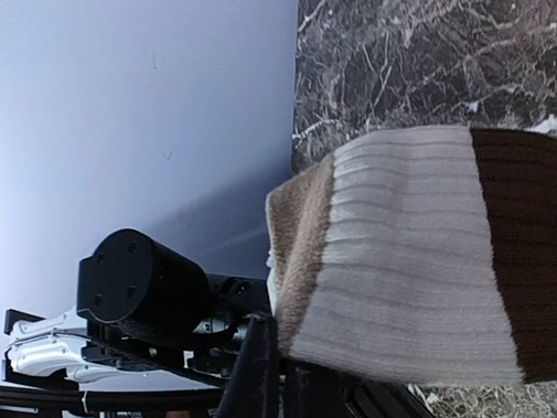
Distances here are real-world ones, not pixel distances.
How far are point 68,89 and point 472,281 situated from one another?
1.940 feet

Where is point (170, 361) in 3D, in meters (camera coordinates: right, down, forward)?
(-0.078, 0.110, 0.250)

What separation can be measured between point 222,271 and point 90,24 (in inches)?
17.83

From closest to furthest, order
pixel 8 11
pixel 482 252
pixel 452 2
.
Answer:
pixel 482 252, pixel 452 2, pixel 8 11

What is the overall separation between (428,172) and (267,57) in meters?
0.53

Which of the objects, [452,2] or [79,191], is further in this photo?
[79,191]

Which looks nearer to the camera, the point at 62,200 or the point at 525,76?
the point at 525,76

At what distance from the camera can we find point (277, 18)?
559 mm

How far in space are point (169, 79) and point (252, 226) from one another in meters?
0.27

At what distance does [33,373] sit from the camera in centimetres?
35.3

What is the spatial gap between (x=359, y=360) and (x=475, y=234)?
4.3cm

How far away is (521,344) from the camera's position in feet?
0.24

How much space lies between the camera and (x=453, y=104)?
0.737 ft

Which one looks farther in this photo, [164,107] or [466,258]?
[164,107]

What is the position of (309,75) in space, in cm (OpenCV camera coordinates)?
(4.1, -17.8, 48.3)

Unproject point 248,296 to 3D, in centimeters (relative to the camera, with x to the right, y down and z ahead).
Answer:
(-1.9, 5.6, 24.0)

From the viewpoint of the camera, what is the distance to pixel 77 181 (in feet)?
1.74

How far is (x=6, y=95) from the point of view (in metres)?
0.47

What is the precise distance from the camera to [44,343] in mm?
316

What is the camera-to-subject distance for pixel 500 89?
184mm

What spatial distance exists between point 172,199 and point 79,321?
0.30m

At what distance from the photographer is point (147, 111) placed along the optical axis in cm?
53.9

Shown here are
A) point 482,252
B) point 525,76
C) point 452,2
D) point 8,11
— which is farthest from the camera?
point 8,11
